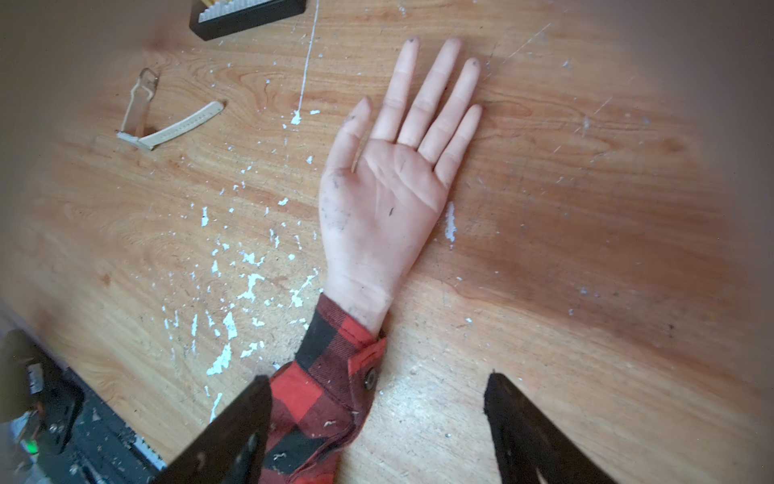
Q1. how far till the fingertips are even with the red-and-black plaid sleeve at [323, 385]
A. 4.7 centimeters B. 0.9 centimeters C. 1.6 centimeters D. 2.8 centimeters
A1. A. 4.7 centimeters

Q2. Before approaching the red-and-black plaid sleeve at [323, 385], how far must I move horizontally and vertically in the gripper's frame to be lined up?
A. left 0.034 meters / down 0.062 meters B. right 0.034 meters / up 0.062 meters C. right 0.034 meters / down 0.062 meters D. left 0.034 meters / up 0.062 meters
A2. A. left 0.034 meters / down 0.062 meters

